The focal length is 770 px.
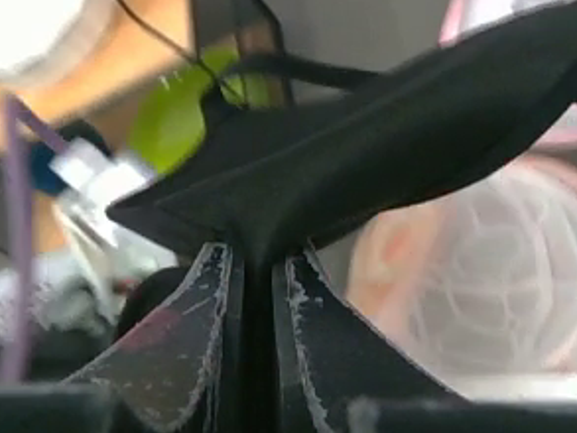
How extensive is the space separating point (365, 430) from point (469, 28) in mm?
563

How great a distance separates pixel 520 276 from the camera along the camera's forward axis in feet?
1.606

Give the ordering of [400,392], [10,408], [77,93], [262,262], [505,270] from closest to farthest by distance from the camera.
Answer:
[10,408] → [400,392] → [262,262] → [505,270] → [77,93]

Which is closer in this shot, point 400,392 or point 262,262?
point 400,392

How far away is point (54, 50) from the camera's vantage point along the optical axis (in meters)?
0.537

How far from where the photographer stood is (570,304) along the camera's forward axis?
467 millimetres

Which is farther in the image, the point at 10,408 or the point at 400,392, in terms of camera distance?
the point at 400,392

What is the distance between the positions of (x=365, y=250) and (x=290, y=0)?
0.982 feet

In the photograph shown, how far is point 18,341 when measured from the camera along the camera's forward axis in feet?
1.198

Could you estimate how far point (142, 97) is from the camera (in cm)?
72.3

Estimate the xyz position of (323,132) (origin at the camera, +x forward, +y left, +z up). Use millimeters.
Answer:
(150, -7, 16)

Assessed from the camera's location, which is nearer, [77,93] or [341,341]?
[341,341]

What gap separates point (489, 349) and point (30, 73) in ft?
1.200

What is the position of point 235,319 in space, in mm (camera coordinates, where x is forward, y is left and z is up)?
(97, 7, -13)

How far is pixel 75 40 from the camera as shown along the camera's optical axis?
0.544 metres

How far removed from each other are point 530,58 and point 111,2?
463 millimetres

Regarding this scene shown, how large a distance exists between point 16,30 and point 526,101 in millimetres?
491

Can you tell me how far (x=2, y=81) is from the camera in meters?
0.562

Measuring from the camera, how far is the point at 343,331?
9.4 cm

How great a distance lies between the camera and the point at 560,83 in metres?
0.157

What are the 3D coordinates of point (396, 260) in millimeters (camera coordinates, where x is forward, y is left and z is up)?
(530, -73, -29)

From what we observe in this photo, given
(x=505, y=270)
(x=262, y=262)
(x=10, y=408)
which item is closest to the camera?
(x=10, y=408)

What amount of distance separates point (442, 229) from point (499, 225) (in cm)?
3.8
